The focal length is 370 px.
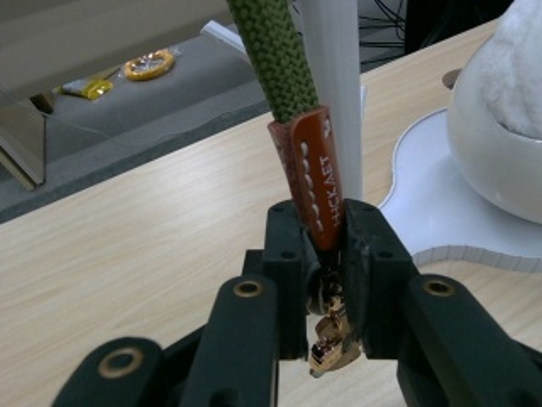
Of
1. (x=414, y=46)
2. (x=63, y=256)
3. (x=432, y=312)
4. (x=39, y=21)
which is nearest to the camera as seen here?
(x=432, y=312)

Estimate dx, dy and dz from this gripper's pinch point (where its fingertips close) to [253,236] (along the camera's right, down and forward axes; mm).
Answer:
(-29, 18, 170)

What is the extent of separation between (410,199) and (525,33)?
12.4 cm

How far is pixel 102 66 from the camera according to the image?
1.36m

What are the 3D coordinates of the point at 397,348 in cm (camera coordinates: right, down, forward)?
(2.8, 3.2, 7.8)

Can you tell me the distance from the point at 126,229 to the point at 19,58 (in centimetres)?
124.6

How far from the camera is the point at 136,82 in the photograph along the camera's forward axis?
6.588 feet

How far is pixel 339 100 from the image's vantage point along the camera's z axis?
143mm

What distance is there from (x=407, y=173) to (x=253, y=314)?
9.66 inches

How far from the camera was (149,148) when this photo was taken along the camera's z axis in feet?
5.14

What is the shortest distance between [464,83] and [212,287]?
8.13 inches

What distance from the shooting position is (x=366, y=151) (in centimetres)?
32.5

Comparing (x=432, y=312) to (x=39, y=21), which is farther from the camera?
(x=39, y=21)

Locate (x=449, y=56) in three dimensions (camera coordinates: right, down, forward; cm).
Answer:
(20.6, -16.8, 40.9)

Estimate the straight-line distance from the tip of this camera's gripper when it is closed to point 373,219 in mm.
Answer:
25

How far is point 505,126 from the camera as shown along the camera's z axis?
180 mm

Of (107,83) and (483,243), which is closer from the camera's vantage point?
(483,243)

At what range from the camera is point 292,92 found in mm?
73

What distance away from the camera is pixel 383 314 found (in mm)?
76

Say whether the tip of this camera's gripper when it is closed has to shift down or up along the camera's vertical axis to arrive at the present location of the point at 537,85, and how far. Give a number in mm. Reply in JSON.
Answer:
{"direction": "up", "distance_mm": 63}

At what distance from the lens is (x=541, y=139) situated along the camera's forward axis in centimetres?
17.1

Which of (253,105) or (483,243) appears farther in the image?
(253,105)

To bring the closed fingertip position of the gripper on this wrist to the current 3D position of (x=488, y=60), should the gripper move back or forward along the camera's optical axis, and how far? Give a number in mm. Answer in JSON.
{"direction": "forward", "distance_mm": 65}

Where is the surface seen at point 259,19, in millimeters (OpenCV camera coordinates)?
(-2, -34, 69)

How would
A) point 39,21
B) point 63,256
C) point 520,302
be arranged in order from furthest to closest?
point 39,21
point 63,256
point 520,302

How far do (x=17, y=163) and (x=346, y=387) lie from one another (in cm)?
158.3

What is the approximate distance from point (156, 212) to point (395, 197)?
7.79 inches
